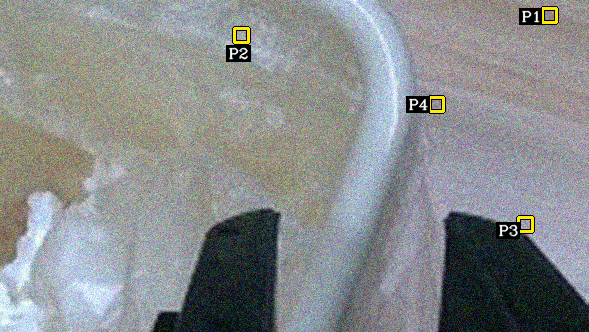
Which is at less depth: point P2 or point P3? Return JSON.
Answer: {"result": "point P2"}
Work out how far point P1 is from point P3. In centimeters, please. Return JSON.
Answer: {"result_cm": 9.6}
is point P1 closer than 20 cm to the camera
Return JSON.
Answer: {"result": false}
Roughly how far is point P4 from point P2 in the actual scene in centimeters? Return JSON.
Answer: {"result_cm": 15.6}
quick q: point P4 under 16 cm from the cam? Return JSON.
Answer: {"result": false}
